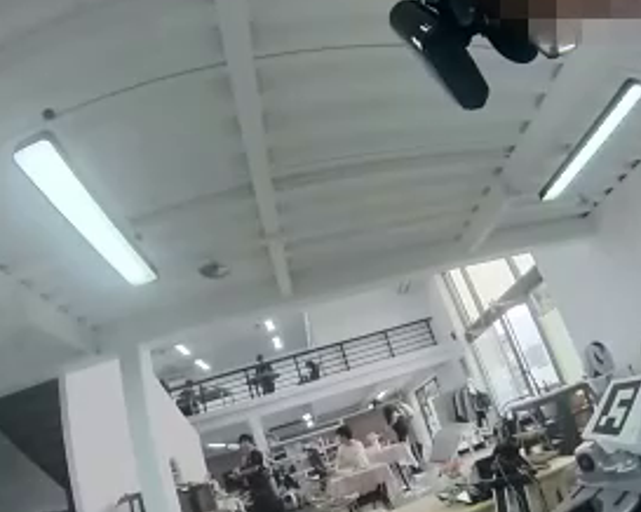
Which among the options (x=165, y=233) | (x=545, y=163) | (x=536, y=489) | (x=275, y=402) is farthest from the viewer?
(x=275, y=402)

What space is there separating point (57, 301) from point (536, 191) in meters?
4.43

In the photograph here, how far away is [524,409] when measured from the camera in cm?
399.9

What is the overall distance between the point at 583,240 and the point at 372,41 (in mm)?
3836

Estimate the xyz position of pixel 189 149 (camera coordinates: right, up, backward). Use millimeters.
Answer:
(-707, 593, -1921)

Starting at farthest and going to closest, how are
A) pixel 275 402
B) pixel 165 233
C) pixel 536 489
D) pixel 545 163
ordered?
1. pixel 275 402
2. pixel 545 163
3. pixel 165 233
4. pixel 536 489

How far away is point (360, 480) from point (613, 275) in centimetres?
401.2

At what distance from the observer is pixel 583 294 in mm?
4095

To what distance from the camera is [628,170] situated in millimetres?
3225

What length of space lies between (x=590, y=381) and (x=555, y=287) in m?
1.54

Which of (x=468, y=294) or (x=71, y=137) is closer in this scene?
(x=71, y=137)

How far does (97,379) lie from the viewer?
11.502ft

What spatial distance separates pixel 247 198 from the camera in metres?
2.38

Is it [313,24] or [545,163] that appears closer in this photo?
[313,24]

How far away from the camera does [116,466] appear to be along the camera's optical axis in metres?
3.12

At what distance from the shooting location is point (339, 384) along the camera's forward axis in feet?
14.78

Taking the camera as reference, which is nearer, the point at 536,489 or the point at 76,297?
the point at 536,489

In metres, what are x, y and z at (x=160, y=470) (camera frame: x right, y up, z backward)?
(-1.405, -1.740, -2.520)

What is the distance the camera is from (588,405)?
3.51m

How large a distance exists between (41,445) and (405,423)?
16.305ft

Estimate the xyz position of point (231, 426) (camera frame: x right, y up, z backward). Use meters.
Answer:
(-1.294, -2.318, -4.503)

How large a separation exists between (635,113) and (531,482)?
123.04 inches

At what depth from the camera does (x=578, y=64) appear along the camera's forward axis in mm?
1871
